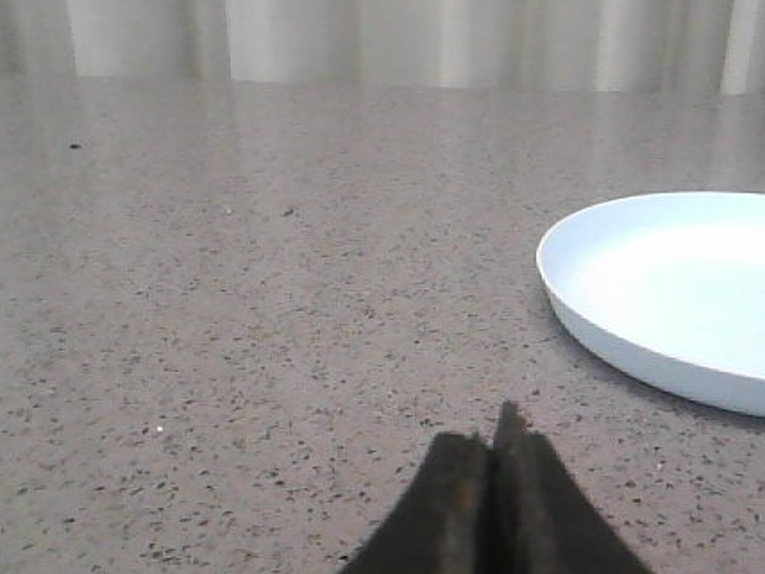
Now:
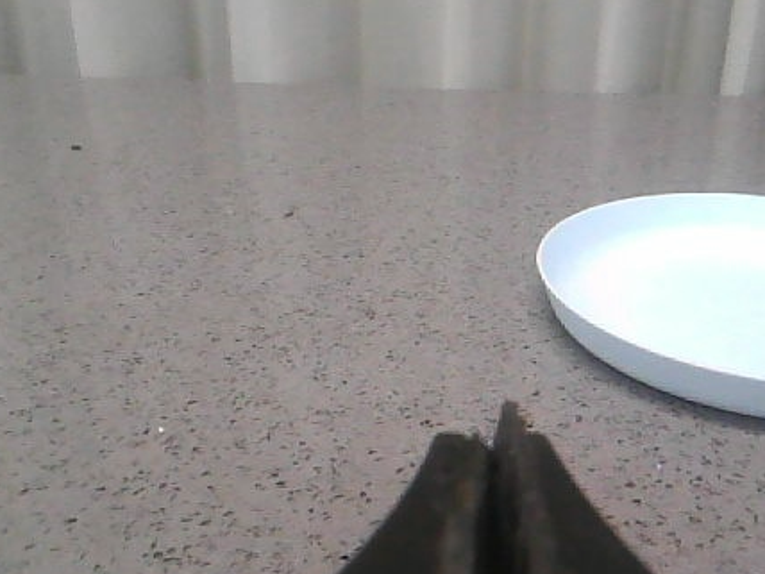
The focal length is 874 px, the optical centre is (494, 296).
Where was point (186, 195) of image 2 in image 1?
[185, 194]
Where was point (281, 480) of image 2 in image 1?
[280, 479]
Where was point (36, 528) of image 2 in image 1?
[34, 528]
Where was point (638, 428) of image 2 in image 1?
[639, 427]
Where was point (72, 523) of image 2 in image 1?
[70, 522]
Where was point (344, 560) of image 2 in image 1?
[343, 560]
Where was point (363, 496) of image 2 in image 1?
[362, 495]
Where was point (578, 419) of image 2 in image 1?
[578, 418]
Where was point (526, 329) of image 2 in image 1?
[526, 328]
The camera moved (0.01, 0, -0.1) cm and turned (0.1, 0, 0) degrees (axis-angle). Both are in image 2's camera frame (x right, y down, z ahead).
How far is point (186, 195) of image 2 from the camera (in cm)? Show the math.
Same point in image 1: (185, 194)
Lens distortion: small
Without the rotation = (185, 194) rotated by (-0.1, 0, 0) degrees = (185, 196)
Shift in x = 185 - 186 = -1 px, too small to triangulate
Depth by eye ≈ 47.3 cm
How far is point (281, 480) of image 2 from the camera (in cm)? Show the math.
Same point in image 1: (280, 479)
Lens distortion: small
Without the rotation = (280, 479) rotated by (-0.1, 0, 0) degrees = (280, 481)
Shift in x = 280 - 281 = -1 px, too small to triangulate
Depth by eye ≈ 25.1 cm
